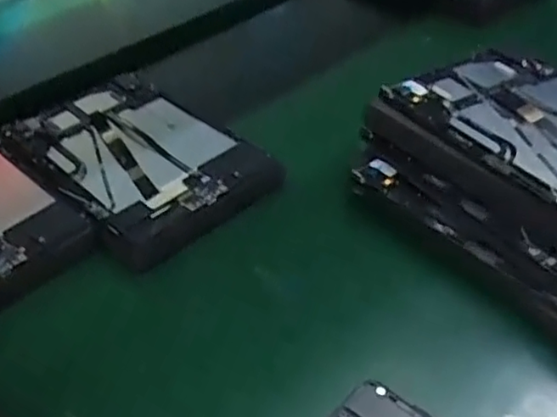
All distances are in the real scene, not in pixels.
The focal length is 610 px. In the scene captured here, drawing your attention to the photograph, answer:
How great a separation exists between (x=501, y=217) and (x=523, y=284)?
0.152 feet

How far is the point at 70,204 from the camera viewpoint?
49.4 cm

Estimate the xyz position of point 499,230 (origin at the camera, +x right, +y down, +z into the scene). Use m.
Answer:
(0.149, 0.015, 0.409)

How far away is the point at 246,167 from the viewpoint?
51.2 centimetres

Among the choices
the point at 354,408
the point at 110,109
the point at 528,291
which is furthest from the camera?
the point at 110,109

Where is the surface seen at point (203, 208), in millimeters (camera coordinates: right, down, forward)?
(-60, 0, 481)

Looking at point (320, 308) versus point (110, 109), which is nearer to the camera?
point (320, 308)

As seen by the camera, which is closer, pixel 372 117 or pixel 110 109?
pixel 372 117

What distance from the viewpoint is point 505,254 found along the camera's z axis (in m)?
0.41

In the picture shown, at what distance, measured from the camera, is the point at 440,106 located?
0.47 metres

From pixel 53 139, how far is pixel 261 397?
319mm

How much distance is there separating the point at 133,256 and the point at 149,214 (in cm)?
3.9

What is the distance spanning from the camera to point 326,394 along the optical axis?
1.357 ft

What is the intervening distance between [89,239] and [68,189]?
70 mm

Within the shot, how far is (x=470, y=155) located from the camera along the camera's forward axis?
0.43m

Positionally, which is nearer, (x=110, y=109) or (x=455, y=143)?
(x=455, y=143)

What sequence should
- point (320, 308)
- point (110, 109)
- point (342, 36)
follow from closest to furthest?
point (320, 308) → point (110, 109) → point (342, 36)

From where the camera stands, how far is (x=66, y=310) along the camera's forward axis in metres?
0.43

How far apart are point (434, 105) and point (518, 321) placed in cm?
17.4

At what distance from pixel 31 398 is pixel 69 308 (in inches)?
2.79

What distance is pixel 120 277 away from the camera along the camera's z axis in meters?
0.45

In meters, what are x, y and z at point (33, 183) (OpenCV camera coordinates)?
(-0.211, -0.022, 0.524)

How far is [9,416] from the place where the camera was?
0.36 m
